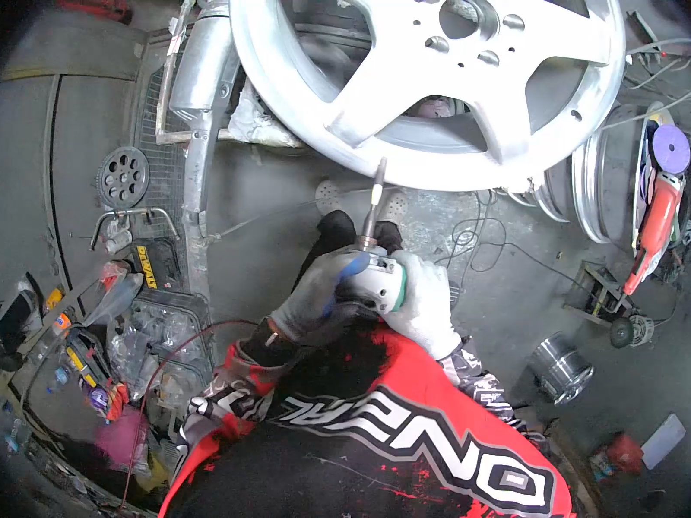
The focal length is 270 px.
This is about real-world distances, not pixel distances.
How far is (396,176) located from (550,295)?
1.59m

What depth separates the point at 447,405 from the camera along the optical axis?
22.7 centimetres

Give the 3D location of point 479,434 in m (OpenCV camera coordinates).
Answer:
(0.132, 0.176, 0.195)

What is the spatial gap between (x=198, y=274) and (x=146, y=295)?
1.241ft

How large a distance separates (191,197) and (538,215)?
1.58 m

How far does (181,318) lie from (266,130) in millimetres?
1165

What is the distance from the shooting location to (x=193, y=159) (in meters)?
0.36

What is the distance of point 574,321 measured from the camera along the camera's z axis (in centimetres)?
134.7

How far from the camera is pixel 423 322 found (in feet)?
1.15

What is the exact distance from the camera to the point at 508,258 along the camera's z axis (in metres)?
1.20

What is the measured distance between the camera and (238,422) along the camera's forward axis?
0.952 feet

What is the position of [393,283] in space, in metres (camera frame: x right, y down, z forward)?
(0.063, 0.032, 0.344)

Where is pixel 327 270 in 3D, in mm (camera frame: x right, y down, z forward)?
(-22, 14, 313)

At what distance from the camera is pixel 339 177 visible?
3.480 feet

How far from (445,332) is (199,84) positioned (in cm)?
52.3

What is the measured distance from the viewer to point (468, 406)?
235 mm

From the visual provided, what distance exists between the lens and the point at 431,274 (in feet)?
1.24
